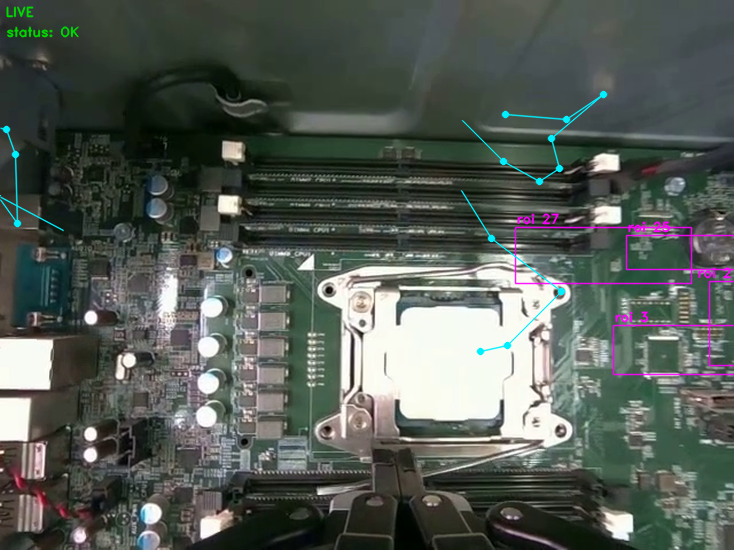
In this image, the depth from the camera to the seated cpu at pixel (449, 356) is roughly 17.5 cm.
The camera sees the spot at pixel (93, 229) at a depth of 17.9 cm.
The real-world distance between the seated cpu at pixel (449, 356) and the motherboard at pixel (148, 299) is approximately 12.0 cm.
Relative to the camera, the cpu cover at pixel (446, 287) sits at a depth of 18.1 cm.
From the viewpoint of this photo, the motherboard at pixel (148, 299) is 17.8 cm away.
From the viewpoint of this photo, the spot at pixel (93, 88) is 15.0 cm away.
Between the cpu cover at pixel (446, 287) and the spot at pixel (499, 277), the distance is 2.2 cm.
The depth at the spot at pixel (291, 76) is 14.9 cm.
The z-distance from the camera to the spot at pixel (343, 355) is 17.7 cm.
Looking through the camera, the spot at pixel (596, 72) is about 13.9 cm away.
